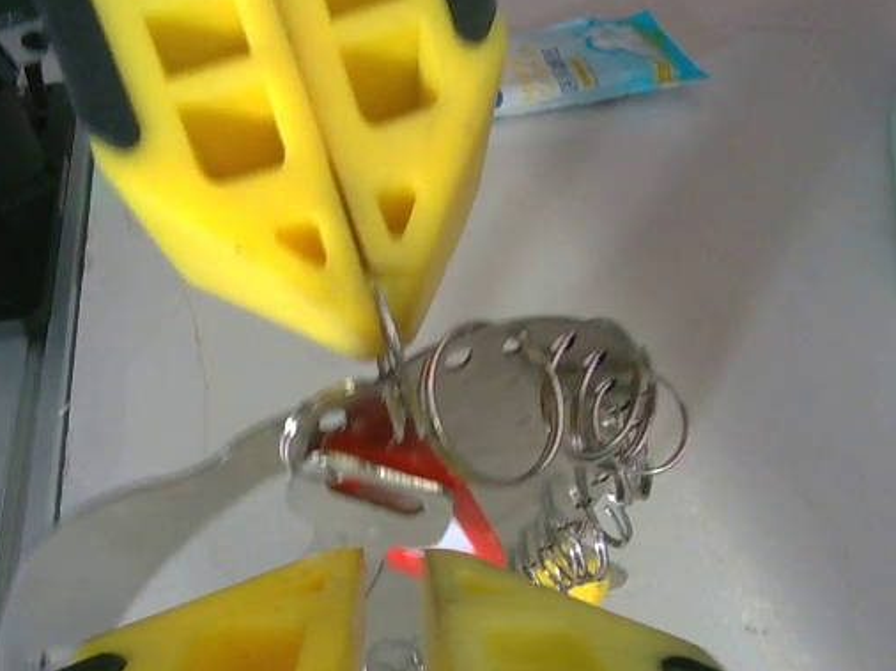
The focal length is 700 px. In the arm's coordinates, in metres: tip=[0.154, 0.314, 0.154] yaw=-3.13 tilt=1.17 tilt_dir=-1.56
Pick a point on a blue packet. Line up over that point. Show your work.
Blue packet: pixel (583, 62)
Where the gripper would land: below the image
Error right in the image ≈ 0.113 m
Error up in the image ≈ 0.356 m
Image right, in the arm's axes = (cos(yaw), sin(yaw)) = (cos(-3.13), sin(-3.13)) = (-1.000, -0.012)
Image up, in the arm's axes = (-sin(yaw), cos(yaw)) = (0.012, -1.000)
Move = error right × image right + error up × image up = 0.113 × (-1.000, -0.012) + 0.356 × (0.012, -1.000) = (-0.109, -0.357) m
Goal = tip + move = (0.154, 0.314) + (-0.109, -0.357) = (0.045, -0.043) m
Distance to move = √((-0.109)² + (-0.357)²) = 0.373 m
Lined up already (within 0.02 m)? 0.373 ≥ 0.02, so no
